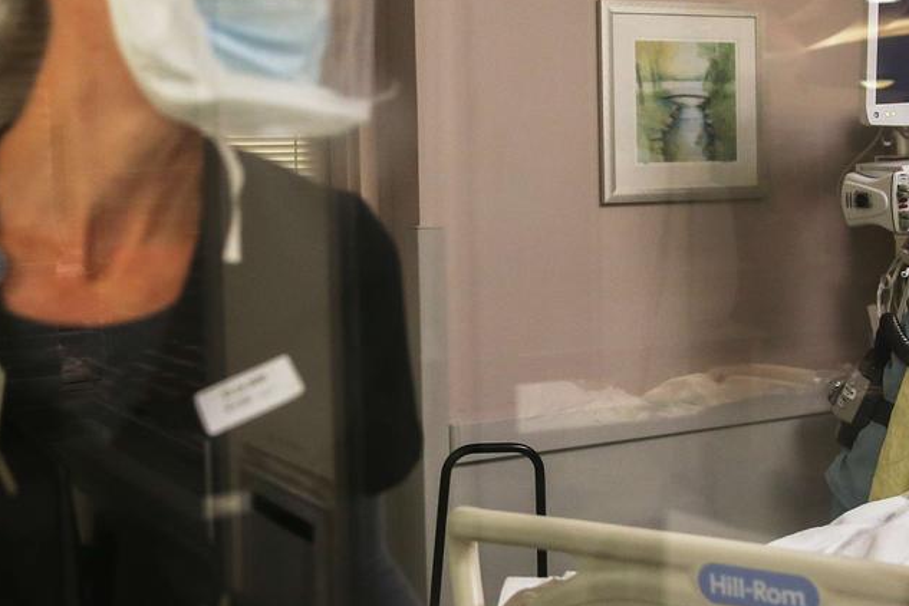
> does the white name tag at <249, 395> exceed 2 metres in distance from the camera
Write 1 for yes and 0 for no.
0
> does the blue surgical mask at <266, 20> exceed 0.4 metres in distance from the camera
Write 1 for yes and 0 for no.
1
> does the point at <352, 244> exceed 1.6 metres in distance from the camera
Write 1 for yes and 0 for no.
0
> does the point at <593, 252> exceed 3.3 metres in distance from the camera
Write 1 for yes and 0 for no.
0
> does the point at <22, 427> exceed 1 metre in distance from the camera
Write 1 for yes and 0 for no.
0
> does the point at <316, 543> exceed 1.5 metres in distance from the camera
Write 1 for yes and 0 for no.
0
